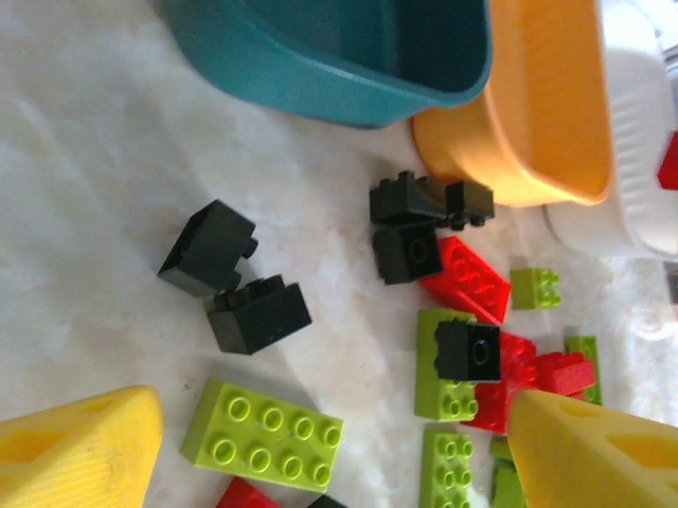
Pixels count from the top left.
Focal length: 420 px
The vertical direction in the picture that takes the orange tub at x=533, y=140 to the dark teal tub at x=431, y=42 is up.
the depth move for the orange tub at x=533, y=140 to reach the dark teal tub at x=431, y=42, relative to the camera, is closer
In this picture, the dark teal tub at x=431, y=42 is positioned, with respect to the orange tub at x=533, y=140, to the left.
